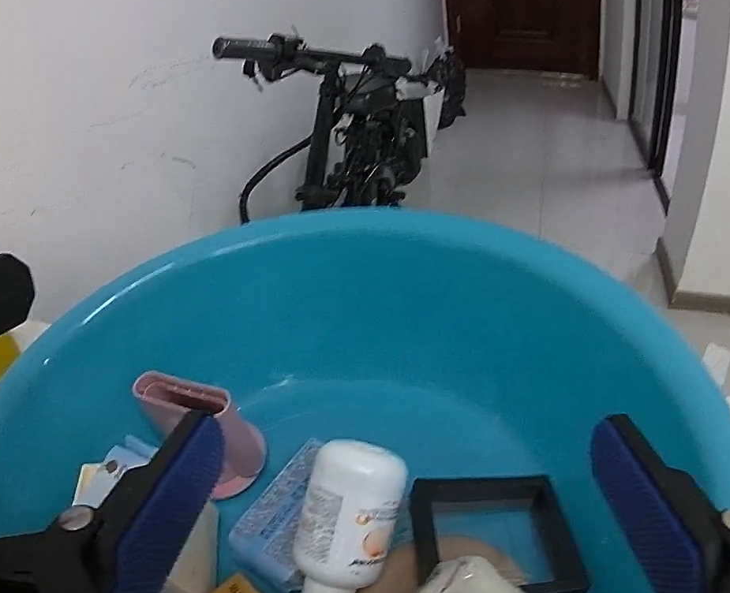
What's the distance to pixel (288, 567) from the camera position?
I'd say 19.3 centimetres.
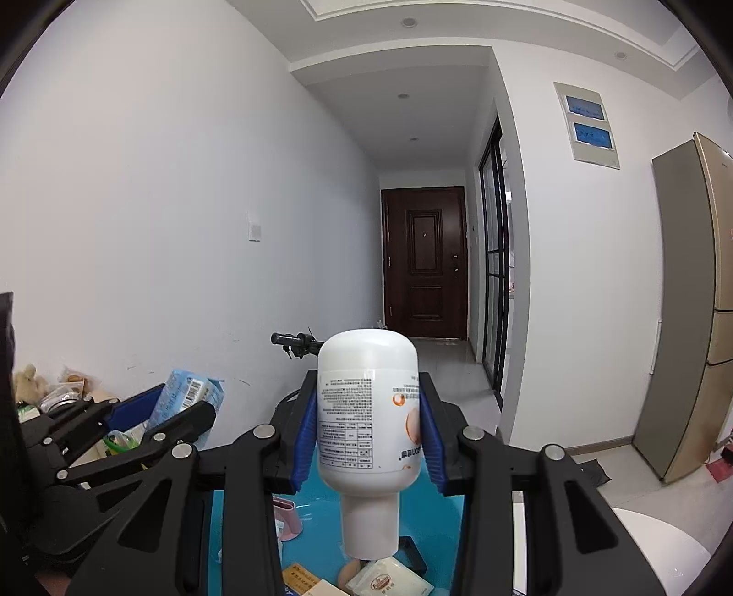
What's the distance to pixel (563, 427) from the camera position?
I'd say 118.9 centimetres.
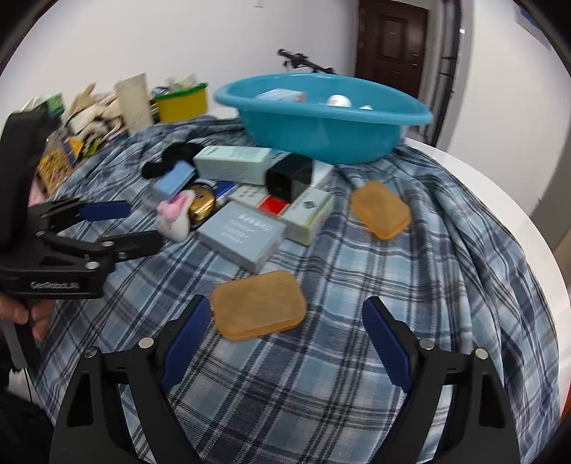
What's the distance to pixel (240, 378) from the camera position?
I'd say 11.9 centimetres.
